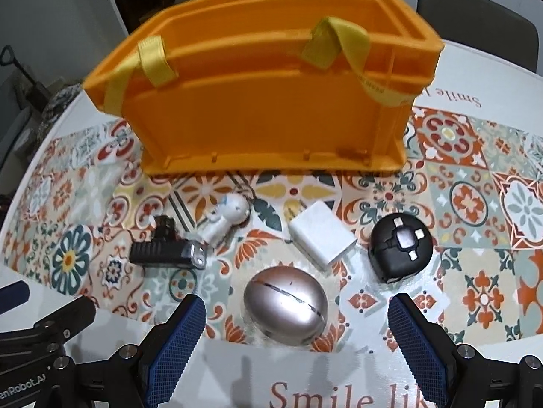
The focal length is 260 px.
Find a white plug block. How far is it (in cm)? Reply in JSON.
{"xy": [323, 238], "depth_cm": 20.5}
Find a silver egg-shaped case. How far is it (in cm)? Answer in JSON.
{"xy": [286, 304], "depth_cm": 17.8}
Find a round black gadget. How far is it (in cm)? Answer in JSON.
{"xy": [401, 247], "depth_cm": 19.3}
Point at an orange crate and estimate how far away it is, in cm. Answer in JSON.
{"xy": [267, 103], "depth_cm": 18.9}
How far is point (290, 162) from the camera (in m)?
0.25
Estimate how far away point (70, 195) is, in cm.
28.6
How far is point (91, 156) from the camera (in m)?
0.32
